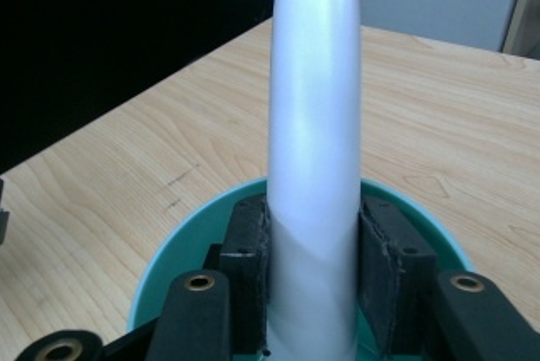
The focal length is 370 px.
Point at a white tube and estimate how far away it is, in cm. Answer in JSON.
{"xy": [312, 148], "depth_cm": 8.7}
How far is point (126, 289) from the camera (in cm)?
22.1
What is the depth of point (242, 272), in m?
0.073
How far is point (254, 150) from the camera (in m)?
0.292
